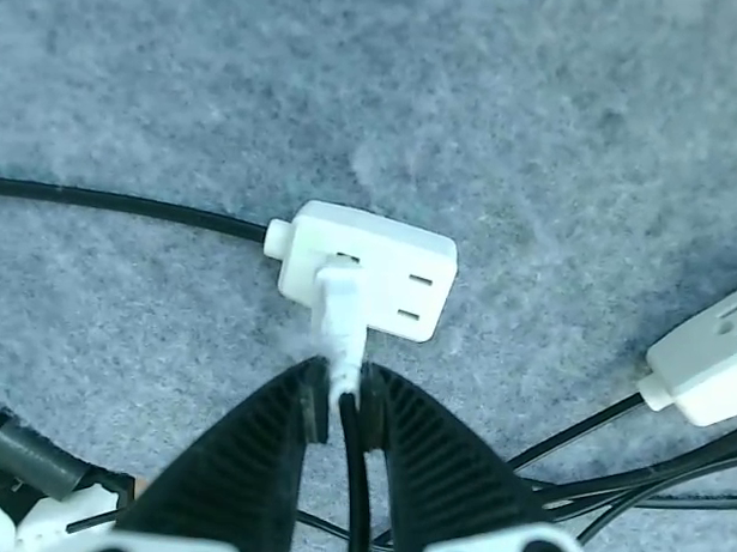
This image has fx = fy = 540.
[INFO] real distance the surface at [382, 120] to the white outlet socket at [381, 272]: 42 millimetres
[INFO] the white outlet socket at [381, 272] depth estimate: 152 millimetres
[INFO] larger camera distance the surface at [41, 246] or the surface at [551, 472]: the surface at [551, 472]
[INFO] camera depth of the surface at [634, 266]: 165 millimetres
